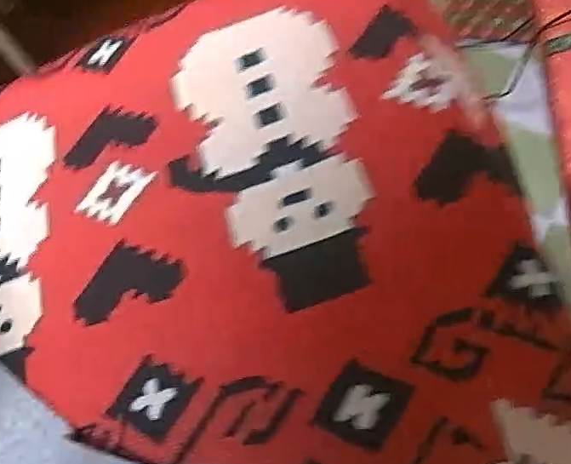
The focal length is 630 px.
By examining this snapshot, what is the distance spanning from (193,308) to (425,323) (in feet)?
0.255

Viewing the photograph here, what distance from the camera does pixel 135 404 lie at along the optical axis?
0.199m

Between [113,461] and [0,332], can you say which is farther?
[0,332]

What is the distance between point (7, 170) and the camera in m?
0.276

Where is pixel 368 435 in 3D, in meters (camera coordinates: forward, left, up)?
(0.176, -0.024, -0.059)

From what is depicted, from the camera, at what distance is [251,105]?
0.838 ft

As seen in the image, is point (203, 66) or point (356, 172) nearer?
point (356, 172)

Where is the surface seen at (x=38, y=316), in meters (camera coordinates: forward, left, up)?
(0.227, 0.094, -0.029)

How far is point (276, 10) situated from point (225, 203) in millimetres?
108

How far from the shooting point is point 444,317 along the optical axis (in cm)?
18.9

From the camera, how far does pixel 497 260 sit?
195 millimetres

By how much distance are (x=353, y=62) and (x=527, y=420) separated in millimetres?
157

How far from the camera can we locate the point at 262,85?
10.22 inches

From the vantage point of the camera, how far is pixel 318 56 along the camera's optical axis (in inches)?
10.27

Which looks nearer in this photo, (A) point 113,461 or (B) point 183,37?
(A) point 113,461

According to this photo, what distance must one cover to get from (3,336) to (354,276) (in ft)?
0.447

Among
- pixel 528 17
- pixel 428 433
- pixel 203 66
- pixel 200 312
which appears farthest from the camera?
pixel 528 17

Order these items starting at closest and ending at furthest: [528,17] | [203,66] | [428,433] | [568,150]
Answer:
[428,433]
[203,66]
[568,150]
[528,17]

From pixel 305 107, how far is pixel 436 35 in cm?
6.5

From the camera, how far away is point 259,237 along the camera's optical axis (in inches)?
8.69

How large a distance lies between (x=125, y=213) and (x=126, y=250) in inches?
0.69

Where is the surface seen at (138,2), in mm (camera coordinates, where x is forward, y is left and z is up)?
(1169, 286, 459)

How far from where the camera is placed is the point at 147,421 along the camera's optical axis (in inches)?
7.68
